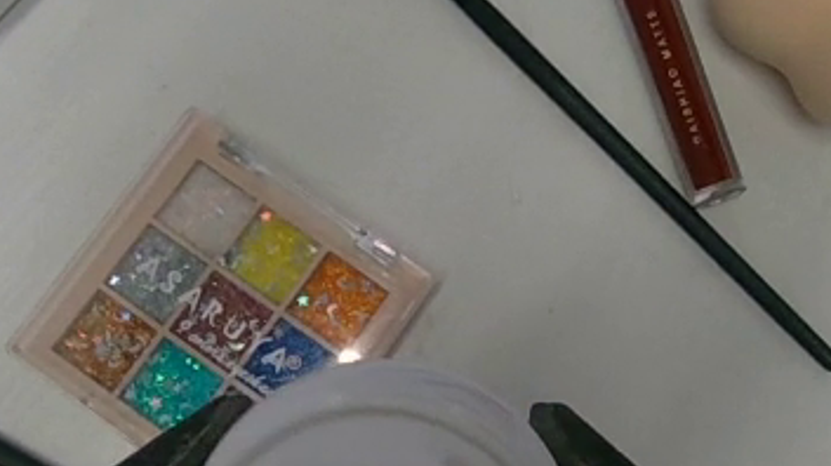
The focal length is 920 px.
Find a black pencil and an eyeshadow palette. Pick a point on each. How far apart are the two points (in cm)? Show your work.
Black pencil: pixel (490, 20), depth ≈ 22.5 cm
Eyeshadow palette: pixel (224, 278), depth ≈ 21.5 cm
Difference across the image ≈ 8.9 cm
Depth difference = 22.5 − 21.5 = 1.0 cm
Total distance = √(difference across the image² + depth difference²) = √(8.9² + 1.0²) = 9.0 cm
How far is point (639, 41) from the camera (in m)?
0.222
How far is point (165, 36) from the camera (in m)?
0.225
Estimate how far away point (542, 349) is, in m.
0.217
